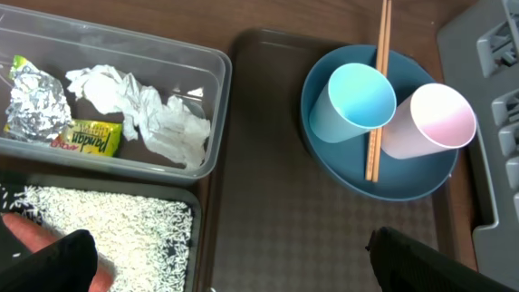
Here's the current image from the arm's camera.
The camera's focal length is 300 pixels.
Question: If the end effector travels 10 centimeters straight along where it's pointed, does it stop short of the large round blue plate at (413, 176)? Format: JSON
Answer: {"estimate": true}

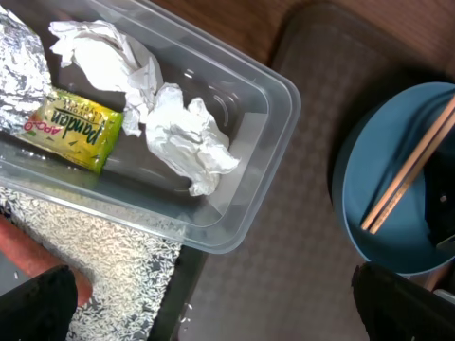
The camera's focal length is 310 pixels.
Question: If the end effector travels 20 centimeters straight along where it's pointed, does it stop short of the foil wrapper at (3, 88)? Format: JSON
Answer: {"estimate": false}

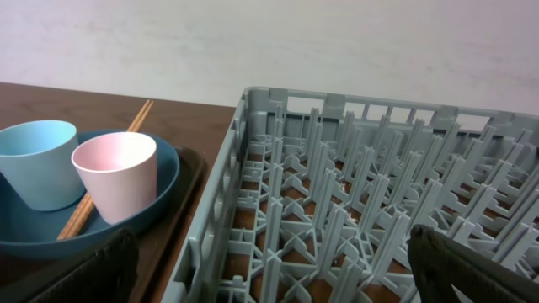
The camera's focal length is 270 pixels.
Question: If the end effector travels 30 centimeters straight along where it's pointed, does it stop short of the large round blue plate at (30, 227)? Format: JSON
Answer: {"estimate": false}

